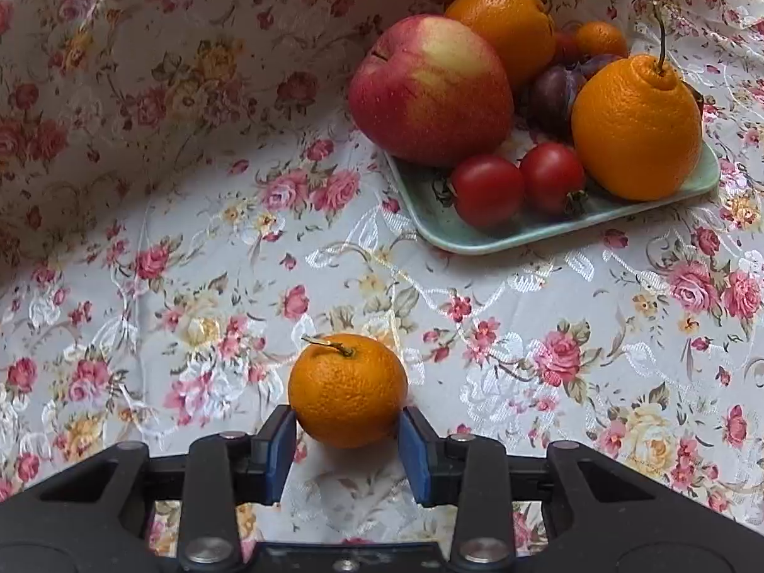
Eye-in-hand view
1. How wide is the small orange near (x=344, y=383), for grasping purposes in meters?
Approximately 0.034 metres.
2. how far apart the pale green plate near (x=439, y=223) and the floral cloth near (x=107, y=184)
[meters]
Approximately 0.210 metres.
